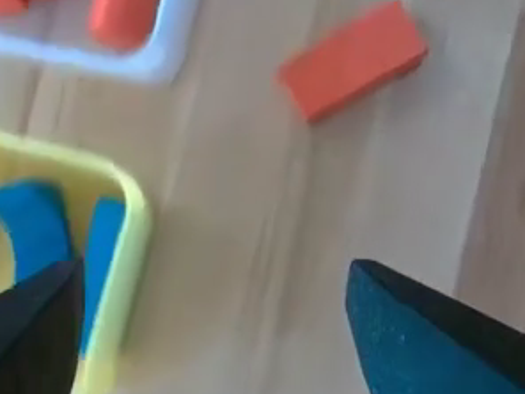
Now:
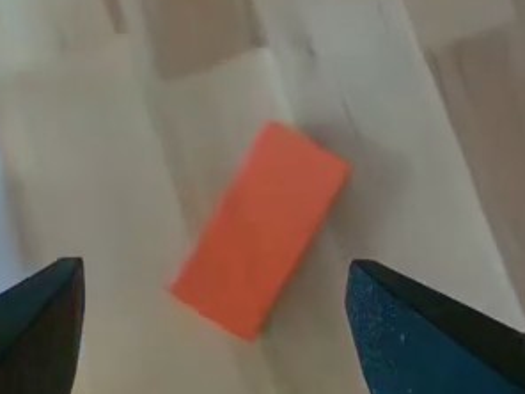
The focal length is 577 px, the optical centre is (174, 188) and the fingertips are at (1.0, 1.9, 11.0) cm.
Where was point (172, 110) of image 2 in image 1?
out of view
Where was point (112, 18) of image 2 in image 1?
out of view
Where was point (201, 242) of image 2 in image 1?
[312, 49]
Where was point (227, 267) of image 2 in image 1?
[320, 71]
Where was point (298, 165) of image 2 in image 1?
[397, 33]
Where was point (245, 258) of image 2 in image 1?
[333, 71]
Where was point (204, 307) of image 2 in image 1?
[293, 90]
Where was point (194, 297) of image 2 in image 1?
[290, 81]
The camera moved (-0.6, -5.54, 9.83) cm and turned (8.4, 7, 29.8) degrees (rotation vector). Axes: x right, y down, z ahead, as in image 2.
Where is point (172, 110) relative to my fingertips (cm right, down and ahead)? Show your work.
Same point in image 1: out of view, so can't triangulate
Estimated depth ~ 19.3 cm
Right of the camera = (x - centre x) * depth / focal length = (172 - 174) * 19.3 / 577 = -0.1 cm
Down from the camera = (y - centre y) * depth / focal length = (110 - 188) * 19.3 / 577 = -2.6 cm
Offset = (right, down, depth) - fingertips = (-0.1, -2.6, 19.3) - (1.0, 1.9, 11.0) = (-1.1, -4.5, 8.3) cm
Would closing now pinch that exact spot? no
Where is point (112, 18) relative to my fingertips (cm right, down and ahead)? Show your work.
Same point in image 1: out of view, so can't triangulate
Estimated depth ~ 20.1 cm
Right of the camera = (x - centre x) * depth / focal length = (112 - 174) * 20.1 / 577 = -2.2 cm
Down from the camera = (y - centre y) * depth / focal length = (18 - 188) * 20.1 / 577 = -5.9 cm
Offset = (right, down, depth) - fingertips = (-2.2, -5.9, 20.1) - (1.0, 1.9, 11.0) = (-3.2, -7.8, 9.1) cm
Would closing now pinch that exact spot? no
